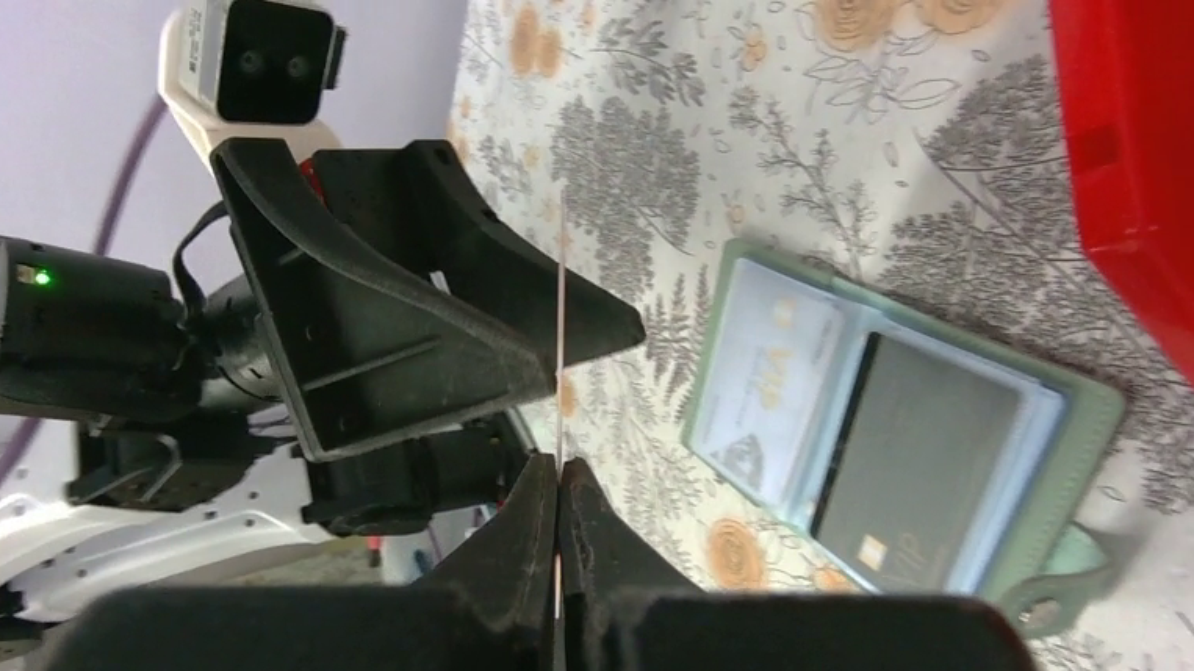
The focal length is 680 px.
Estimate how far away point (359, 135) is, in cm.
62.2
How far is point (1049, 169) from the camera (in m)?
0.187
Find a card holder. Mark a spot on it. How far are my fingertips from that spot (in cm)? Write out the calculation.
Where the fingertips would meet: pixel (561, 466), depth: about 14.9 cm
Card holder: pixel (911, 438), depth: about 22.1 cm
Ahead = object depth - fingertip depth = 22.1 - 14.9 = 7.2 cm
Right of the fingertips: about 11.4 cm
Down from the fingertips: about 0.0 cm
Total distance = sqrt(ahead^2 + right^2 + down^2) = sqrt(7.2^2 + 11.4^2 + 0.0^2) = 13.5 cm
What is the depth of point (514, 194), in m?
0.497
